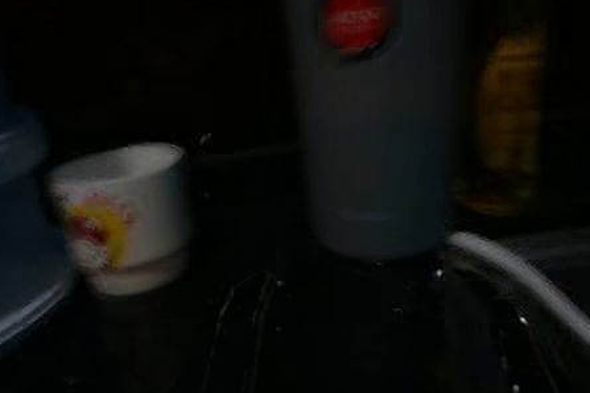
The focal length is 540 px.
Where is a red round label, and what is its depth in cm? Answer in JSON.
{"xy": [358, 16], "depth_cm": 33.0}
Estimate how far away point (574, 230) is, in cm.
44.1
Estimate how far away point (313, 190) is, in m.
0.401
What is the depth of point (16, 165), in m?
0.315
